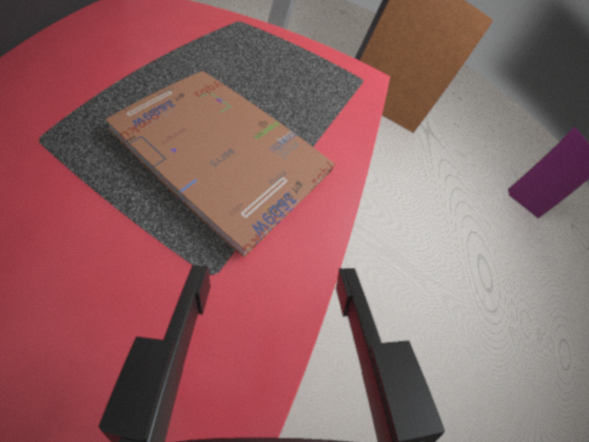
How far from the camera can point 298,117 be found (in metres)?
0.389

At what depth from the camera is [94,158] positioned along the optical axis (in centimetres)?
27.2

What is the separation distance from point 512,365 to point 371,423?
3.309ft

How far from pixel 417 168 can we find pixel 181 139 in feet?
6.027

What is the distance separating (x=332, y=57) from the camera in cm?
51.6

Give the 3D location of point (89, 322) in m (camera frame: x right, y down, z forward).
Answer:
(-0.166, 0.083, 0.198)

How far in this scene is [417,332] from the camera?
1.266 meters

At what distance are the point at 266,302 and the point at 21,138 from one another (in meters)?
0.349

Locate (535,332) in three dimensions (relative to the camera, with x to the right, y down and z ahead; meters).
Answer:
(1.611, 0.734, 1.486)

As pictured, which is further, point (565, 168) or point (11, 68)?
point (565, 168)

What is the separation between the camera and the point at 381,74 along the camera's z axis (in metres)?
0.539

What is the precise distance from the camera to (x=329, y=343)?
113.7 cm

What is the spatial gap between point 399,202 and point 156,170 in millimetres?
1554

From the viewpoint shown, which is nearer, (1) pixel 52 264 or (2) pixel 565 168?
(1) pixel 52 264

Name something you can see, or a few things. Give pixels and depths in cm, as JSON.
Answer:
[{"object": "book", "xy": [221, 157], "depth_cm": 30.0}]

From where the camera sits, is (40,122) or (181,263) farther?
(40,122)

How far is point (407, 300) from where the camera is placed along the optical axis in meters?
1.339

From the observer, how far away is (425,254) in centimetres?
151.0
